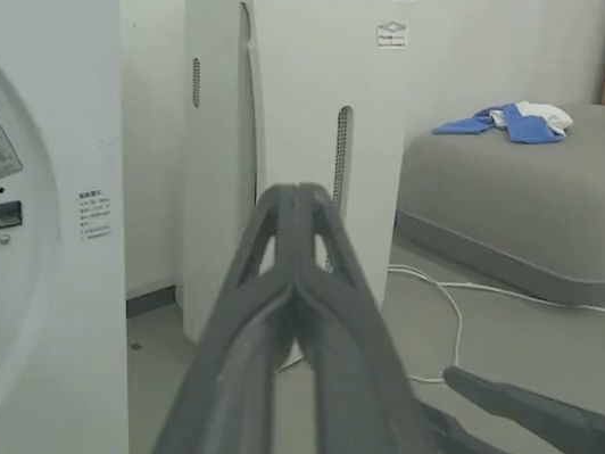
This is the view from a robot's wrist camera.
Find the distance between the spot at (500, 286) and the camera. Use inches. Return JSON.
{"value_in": 54.6}
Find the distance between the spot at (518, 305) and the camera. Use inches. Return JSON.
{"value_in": 51.8}
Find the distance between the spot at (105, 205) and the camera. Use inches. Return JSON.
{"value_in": 19.6}
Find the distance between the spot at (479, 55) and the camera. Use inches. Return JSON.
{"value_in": 63.4}
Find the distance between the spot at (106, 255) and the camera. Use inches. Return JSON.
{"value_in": 20.2}
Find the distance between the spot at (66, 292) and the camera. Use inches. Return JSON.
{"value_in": 20.0}
